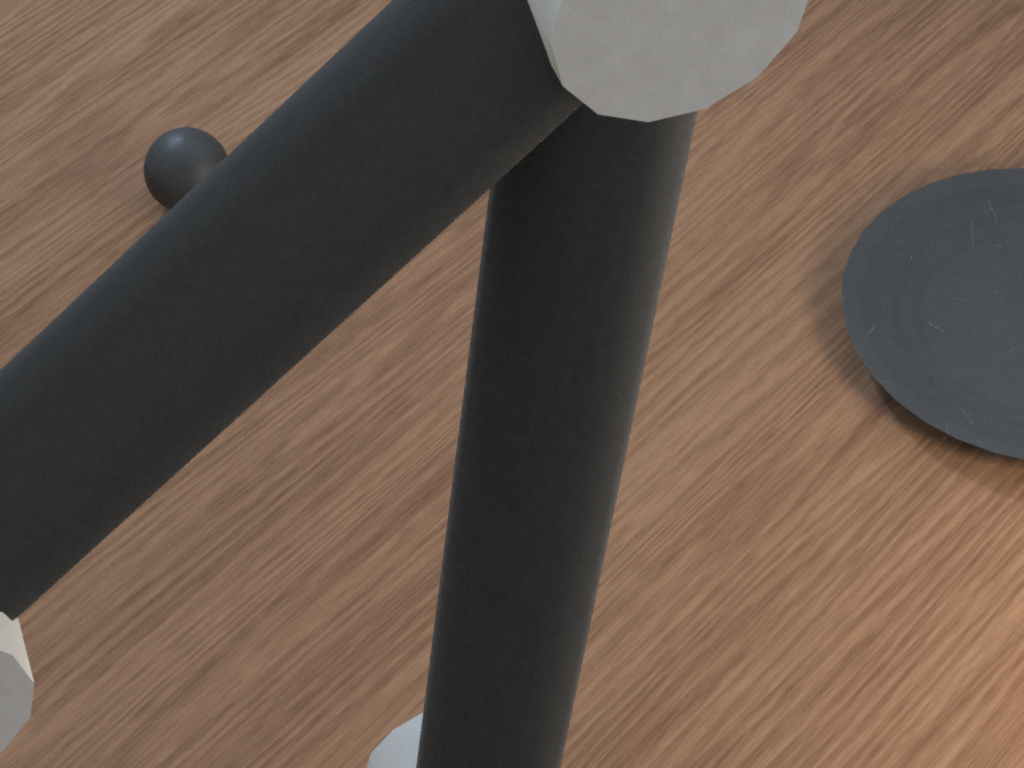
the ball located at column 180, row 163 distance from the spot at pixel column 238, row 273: 0.83 m
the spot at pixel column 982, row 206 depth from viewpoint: 1.50 m
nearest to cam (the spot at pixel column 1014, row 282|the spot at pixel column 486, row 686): The spot at pixel column 486, row 686
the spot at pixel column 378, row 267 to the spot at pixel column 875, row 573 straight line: 0.71 m
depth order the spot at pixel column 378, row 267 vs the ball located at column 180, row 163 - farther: The ball located at column 180, row 163
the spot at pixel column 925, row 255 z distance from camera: 1.48 m
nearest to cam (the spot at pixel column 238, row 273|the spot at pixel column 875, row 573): The spot at pixel column 238, row 273
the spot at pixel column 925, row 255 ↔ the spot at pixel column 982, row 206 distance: 0.06 m
